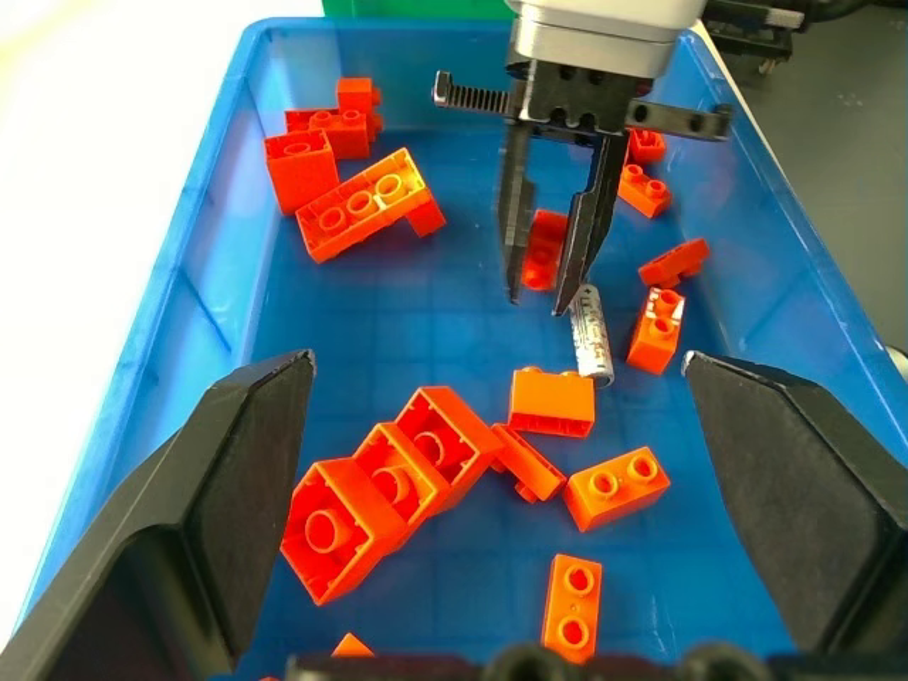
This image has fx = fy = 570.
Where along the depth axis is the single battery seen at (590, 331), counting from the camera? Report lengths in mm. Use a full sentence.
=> The single battery seen at (590, 331) appears at a camera distance of 221 millimetres.
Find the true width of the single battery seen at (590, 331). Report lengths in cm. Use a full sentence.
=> For the single battery seen at (590, 331), the width is 1.4 centimetres.
